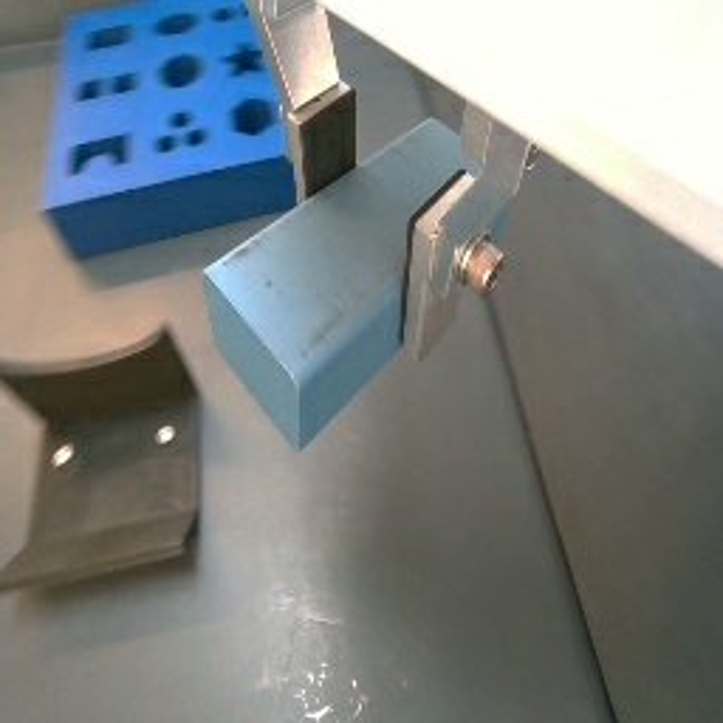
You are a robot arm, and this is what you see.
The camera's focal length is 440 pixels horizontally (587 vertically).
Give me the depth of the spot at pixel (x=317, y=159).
0.136 m

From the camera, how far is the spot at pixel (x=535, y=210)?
0.358 m

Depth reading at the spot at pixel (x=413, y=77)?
0.512 m

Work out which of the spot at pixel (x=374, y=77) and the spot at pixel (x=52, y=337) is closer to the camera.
The spot at pixel (x=52, y=337)

